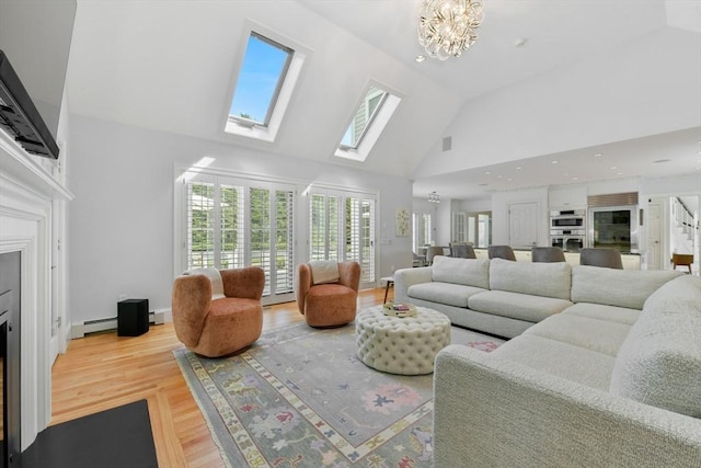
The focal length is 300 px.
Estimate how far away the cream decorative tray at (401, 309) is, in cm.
287.7
